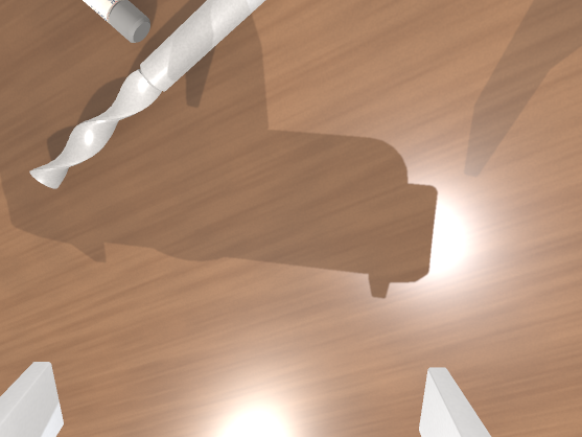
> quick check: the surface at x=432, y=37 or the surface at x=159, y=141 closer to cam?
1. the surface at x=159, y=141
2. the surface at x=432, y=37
2
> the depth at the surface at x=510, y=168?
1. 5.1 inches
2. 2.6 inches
1
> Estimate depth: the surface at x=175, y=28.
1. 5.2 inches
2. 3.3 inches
1
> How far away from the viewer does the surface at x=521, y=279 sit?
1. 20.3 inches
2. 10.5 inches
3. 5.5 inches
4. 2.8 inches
3
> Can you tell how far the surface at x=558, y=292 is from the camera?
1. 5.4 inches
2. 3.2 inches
1
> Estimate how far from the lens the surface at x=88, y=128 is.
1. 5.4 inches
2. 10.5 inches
1
